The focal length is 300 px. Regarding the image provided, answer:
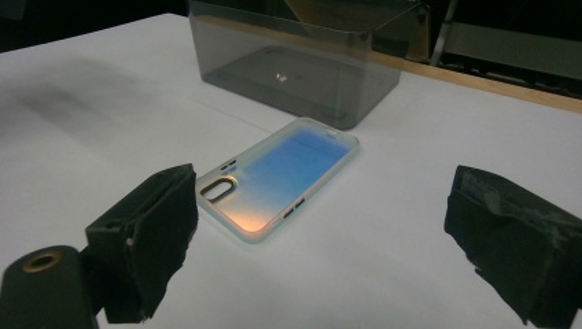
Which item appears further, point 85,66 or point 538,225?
point 85,66

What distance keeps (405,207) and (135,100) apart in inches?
12.60

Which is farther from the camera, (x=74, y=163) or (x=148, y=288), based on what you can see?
(x=74, y=163)

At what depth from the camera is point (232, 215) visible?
8.78 inches

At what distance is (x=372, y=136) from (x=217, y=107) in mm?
175

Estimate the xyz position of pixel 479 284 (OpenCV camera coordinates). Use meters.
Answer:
(0.117, 0.074, 0.182)

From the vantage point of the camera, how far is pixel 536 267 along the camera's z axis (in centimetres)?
6.1

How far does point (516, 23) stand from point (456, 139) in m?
1.504

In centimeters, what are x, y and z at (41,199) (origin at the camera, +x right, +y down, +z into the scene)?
(-19.7, 2.8, 23.5)

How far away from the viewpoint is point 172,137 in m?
0.297

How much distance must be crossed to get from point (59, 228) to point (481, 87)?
0.522m

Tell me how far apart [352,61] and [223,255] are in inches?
7.61

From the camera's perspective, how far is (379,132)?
306 millimetres

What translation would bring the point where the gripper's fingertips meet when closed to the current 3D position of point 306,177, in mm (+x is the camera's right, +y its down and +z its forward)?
(5, 3, 141)

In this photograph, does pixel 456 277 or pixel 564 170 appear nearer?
pixel 456 277

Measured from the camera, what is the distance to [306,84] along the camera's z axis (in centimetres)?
29.6

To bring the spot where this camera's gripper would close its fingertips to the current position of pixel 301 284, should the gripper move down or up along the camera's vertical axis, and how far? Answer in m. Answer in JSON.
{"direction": "down", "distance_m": 0.065}

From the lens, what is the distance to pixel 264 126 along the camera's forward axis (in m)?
0.313

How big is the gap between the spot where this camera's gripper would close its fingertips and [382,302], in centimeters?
10.6

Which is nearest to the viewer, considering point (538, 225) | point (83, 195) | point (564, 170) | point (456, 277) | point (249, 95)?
point (538, 225)

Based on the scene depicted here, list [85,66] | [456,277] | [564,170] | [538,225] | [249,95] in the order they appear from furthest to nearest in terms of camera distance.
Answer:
1. [85,66]
2. [249,95]
3. [564,170]
4. [456,277]
5. [538,225]

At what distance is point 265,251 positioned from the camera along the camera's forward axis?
200 mm

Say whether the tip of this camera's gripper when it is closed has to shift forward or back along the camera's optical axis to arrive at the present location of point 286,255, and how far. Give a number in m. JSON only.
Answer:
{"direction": "forward", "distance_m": 0.086}

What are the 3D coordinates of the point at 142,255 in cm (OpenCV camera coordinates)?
(-3.1, 1.9, 6.2)

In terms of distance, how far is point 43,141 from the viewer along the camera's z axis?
292 mm

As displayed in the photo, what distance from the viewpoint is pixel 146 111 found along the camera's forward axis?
1.102 ft

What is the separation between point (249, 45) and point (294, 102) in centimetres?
7.5
